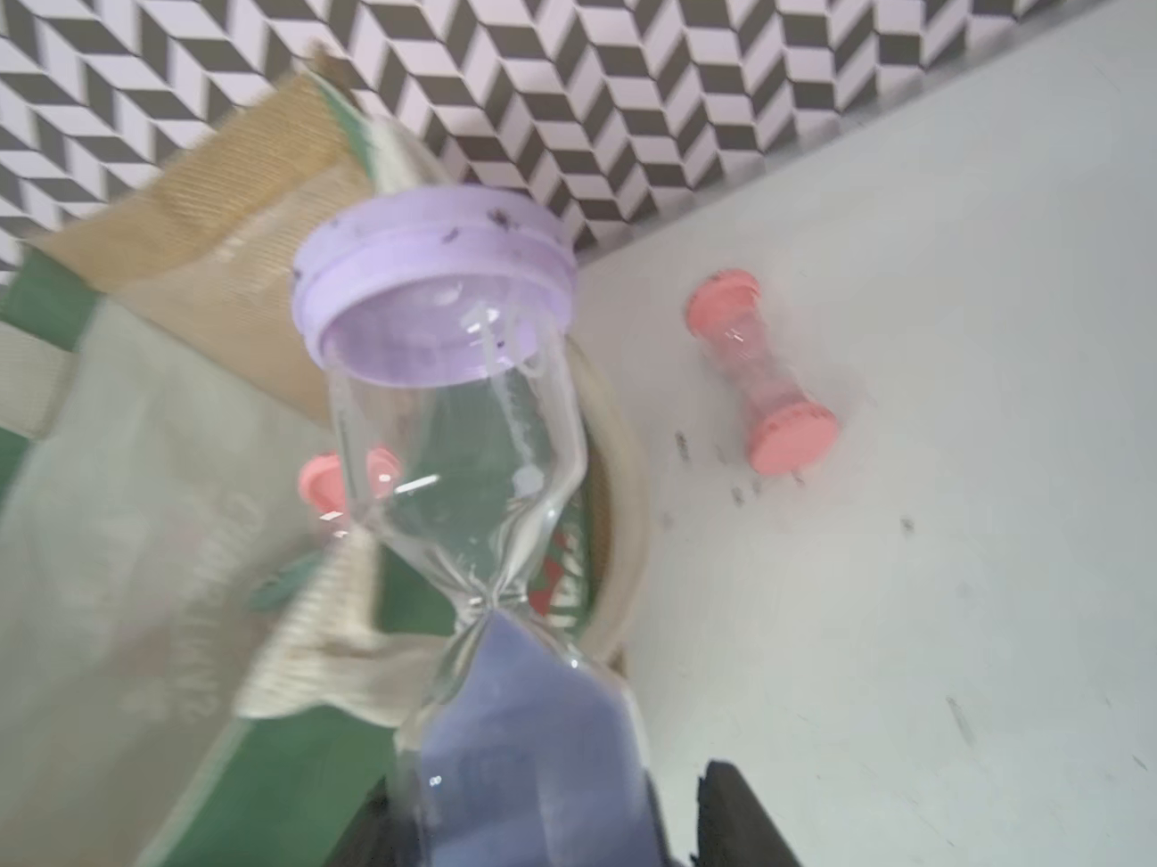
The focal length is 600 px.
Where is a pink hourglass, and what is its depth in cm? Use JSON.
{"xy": [761, 384], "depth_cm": 30.9}
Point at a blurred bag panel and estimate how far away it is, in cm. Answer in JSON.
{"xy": [38, 553], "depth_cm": 23.7}
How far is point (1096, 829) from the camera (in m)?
0.204
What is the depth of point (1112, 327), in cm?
26.5
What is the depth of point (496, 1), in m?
0.315
